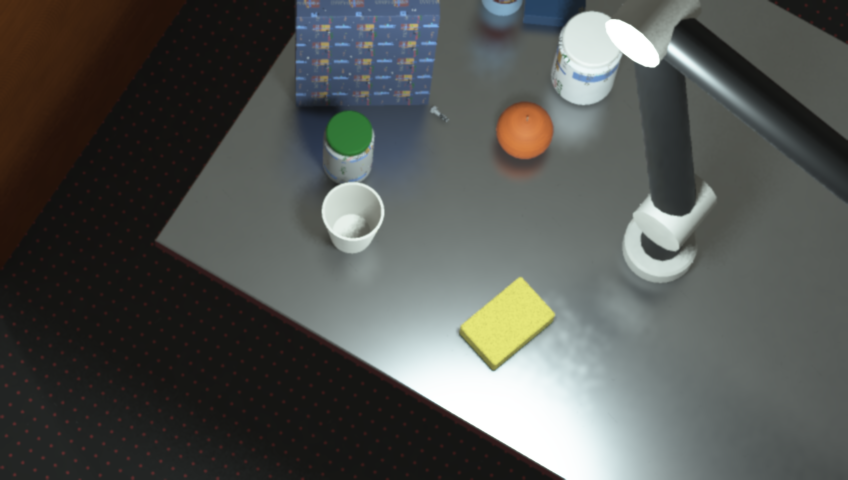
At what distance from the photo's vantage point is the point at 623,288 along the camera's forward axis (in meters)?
3.639

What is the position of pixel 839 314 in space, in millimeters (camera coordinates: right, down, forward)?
(570, 102, 3642)

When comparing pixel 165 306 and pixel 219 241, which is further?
pixel 165 306

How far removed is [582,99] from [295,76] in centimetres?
40.1

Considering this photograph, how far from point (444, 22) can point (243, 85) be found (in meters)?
0.820

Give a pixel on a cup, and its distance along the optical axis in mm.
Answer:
(352, 216), 3649 mm

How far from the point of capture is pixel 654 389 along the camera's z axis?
3.593 meters

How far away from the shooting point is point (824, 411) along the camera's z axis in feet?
11.795

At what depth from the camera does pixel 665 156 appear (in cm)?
332.1

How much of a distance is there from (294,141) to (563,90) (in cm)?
38.1

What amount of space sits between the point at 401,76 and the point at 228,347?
0.887m

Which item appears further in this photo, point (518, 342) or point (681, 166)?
point (518, 342)

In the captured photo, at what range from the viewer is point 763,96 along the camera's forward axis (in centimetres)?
306.5

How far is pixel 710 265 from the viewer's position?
3.656 m

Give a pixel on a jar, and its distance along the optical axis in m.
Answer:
(348, 147), 3.557 m

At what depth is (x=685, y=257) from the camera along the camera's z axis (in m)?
3.621

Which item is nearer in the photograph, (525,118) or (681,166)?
(681,166)

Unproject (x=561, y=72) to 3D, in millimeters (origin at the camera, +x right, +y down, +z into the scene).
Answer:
(190, -231, 3659)

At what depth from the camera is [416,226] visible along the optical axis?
3.653 meters
